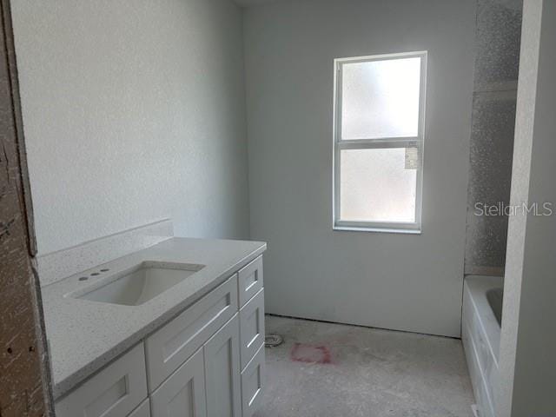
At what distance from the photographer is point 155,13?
1948 millimetres

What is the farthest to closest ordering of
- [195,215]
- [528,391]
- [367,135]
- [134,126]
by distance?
1. [367,135]
2. [195,215]
3. [134,126]
4. [528,391]

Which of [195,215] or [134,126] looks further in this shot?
[195,215]

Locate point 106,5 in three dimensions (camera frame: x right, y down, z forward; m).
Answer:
(-0.76, -0.89, 1.63)

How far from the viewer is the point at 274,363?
98.0 inches

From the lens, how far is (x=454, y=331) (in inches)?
109

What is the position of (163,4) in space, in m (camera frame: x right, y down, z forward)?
(-0.62, -1.10, 2.01)

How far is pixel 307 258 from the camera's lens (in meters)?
3.05

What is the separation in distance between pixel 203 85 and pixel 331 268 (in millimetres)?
1685

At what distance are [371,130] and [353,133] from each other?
139 mm

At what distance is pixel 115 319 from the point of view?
3.46ft

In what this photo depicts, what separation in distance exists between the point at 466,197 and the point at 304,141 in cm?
124

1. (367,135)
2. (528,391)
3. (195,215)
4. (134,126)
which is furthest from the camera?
(367,135)

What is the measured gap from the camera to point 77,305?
1170 mm

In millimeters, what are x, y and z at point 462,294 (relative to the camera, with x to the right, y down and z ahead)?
(1348, 631, 2709)

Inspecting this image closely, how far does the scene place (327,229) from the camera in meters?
2.96

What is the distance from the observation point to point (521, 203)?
3.81ft

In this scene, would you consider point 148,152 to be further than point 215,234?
No

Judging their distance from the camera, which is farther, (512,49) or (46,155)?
(512,49)

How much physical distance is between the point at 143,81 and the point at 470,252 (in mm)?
2410

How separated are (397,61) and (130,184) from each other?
206cm

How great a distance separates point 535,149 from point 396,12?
1927 millimetres

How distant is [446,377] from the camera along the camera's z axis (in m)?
2.32
